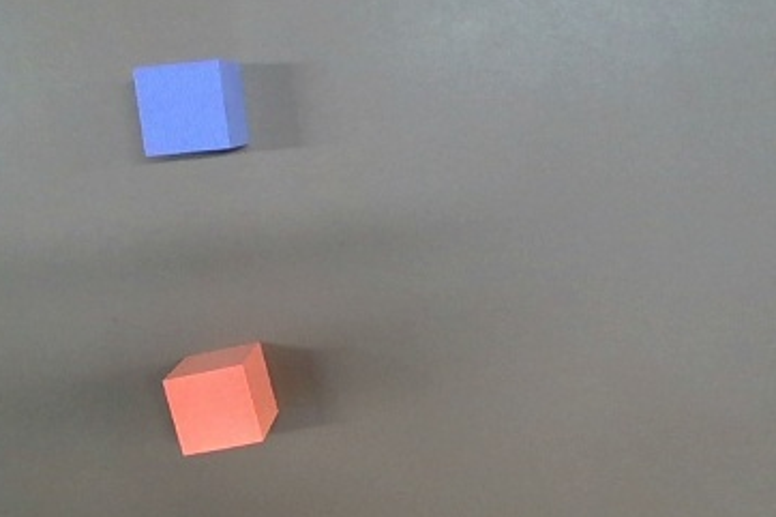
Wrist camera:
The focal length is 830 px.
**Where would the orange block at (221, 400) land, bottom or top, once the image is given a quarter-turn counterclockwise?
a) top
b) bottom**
b

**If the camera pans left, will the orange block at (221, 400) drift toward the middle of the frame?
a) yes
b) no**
a

